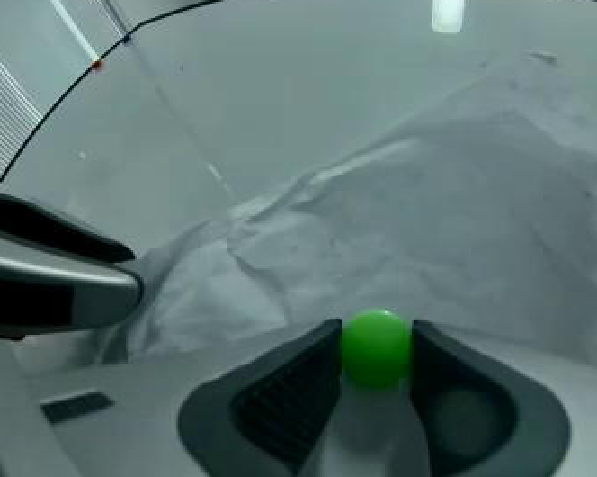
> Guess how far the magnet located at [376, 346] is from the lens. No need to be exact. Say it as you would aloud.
Twelve centimetres.
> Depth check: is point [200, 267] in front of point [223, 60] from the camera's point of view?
Yes.
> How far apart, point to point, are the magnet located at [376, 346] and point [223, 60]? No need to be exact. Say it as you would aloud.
Thirty-one centimetres.
